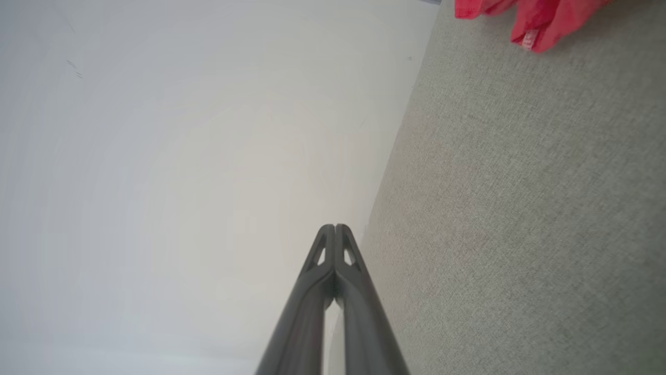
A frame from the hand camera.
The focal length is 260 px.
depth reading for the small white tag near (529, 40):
16 cm
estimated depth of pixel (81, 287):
72 cm
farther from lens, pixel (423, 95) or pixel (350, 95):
Pixel (350, 95)
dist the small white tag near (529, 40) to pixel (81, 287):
109 cm
